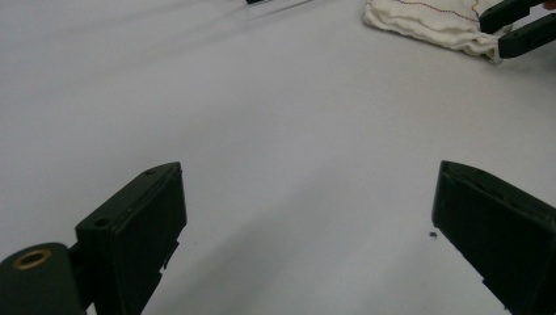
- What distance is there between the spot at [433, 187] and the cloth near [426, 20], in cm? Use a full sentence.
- The spot at [433, 187] and the cloth near [426, 20] are 18.2 cm apart.
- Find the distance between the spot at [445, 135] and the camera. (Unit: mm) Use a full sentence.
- The spot at [445, 135] has a depth from the camera of 202 mm.
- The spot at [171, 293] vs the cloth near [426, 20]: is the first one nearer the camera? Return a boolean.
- true
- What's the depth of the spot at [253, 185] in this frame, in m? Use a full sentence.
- Looking through the camera, the spot at [253, 185] is about 0.161 m away.
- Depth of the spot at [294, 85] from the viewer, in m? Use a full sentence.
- The spot at [294, 85] has a depth from the camera of 0.214 m.
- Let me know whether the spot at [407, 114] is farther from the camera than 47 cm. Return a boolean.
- false
